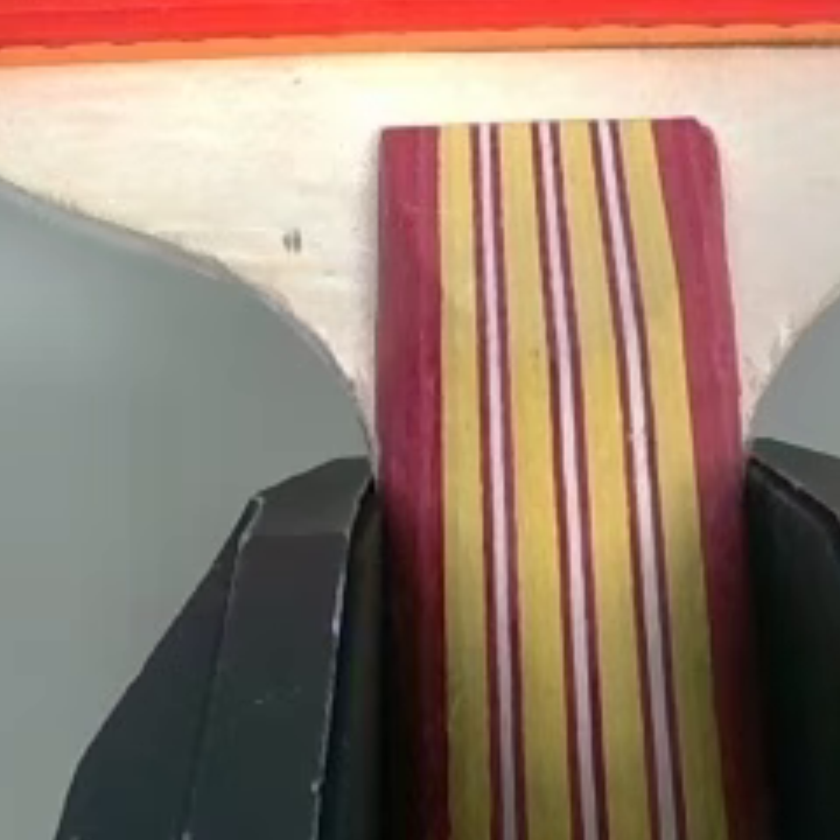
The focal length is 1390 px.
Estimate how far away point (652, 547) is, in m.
0.09
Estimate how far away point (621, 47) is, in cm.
10.6
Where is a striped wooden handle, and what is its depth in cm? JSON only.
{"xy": [558, 358], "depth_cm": 9.3}
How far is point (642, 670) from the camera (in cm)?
8.2
